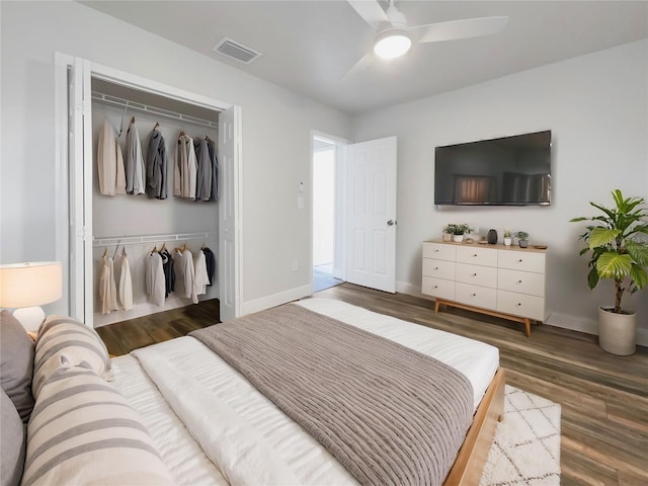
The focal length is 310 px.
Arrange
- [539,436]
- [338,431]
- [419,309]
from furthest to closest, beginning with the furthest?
[419,309]
[539,436]
[338,431]

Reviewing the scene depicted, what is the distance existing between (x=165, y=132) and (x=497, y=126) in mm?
3713

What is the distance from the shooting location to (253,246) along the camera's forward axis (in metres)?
3.38

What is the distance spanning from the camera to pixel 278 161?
3582 millimetres

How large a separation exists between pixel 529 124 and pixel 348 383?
132 inches

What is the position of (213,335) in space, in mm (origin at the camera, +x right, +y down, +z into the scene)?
(-546, 456, 1504)

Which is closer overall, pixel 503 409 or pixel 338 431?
pixel 338 431

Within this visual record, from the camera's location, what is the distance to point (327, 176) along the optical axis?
6512mm

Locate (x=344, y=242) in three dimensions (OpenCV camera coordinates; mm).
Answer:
(327, -8, 4805)

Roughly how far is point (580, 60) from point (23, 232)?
15.4 ft

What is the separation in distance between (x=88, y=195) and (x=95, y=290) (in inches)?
55.3

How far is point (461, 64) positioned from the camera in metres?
2.99

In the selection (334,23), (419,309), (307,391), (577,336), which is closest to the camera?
(307,391)

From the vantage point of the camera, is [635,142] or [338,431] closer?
[338,431]

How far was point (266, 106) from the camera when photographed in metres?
3.42

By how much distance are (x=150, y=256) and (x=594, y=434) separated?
3741mm

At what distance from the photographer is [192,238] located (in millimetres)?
3746

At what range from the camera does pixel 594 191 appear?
282 cm

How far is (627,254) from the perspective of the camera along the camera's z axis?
2.34m

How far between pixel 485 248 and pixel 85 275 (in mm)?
3366

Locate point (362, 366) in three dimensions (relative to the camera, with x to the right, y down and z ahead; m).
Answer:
(0.16, 0.50, 1.24)

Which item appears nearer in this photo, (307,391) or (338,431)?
(338,431)

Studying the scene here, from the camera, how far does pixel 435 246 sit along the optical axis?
11.2 feet
